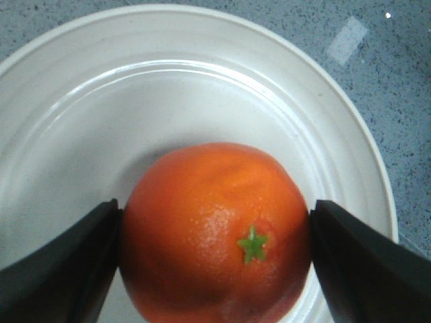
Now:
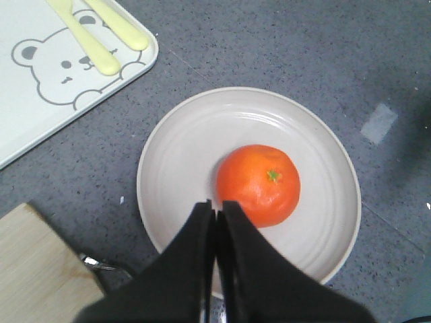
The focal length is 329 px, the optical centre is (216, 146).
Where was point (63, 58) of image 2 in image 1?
out of view
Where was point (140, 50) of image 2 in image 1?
out of view
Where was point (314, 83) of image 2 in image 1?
[315, 1]
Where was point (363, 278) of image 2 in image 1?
out of view
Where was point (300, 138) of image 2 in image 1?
[288, 110]
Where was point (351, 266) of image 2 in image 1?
out of view
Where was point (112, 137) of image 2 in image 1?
out of view
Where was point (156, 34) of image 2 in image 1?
out of view
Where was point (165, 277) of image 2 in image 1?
on the gripper
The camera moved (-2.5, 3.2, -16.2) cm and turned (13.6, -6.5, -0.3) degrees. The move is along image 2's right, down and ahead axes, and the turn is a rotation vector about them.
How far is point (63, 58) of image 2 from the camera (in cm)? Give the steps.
Same point in image 1: out of view, so can't triangulate
Depth by eye ≈ 33.9 cm
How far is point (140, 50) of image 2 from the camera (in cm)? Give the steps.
Same point in image 1: out of view, so can't triangulate
Depth by eye ≈ 35.7 cm
